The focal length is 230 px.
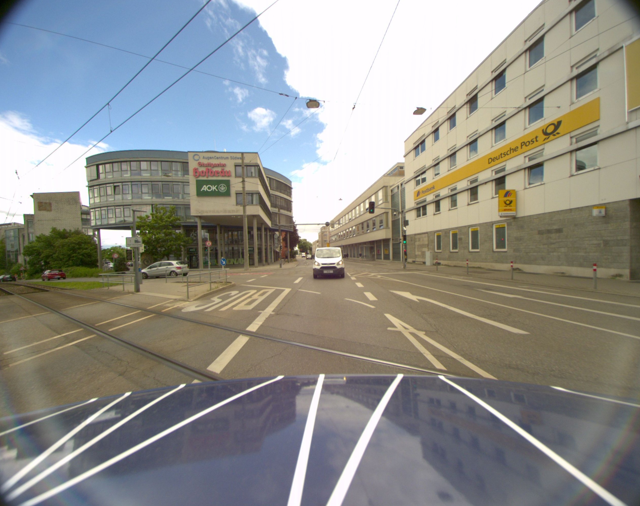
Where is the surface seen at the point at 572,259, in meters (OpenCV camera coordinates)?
(12.75, 0.34, 11.56)

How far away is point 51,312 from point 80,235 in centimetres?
5169

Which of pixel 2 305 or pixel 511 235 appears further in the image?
pixel 511 235

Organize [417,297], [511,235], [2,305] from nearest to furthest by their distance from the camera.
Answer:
[417,297]
[2,305]
[511,235]

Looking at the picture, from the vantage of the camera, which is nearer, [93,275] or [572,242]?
[572,242]

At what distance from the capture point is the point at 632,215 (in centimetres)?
957

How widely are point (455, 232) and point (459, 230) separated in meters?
0.62

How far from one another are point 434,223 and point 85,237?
56932 mm

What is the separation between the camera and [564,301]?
23.2ft

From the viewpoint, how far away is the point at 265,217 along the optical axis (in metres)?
34.3

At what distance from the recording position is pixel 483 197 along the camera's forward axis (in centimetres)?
1693

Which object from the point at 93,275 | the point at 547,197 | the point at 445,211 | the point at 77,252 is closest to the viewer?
the point at 547,197

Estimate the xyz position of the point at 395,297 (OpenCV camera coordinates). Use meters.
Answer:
(2.68, 1.59, 8.15)

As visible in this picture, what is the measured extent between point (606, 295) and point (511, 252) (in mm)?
7779

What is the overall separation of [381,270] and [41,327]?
1974 centimetres

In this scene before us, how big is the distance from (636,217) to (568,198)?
2.57 m

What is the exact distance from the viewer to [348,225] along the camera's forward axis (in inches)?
2328

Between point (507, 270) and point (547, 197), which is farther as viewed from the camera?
point (507, 270)

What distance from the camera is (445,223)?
70.1ft

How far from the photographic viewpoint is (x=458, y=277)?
1419 cm

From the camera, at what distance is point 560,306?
662 centimetres

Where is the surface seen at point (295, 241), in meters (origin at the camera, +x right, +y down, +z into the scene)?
(-6.28, -2.86, 60.32)

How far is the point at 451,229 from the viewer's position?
20582 mm
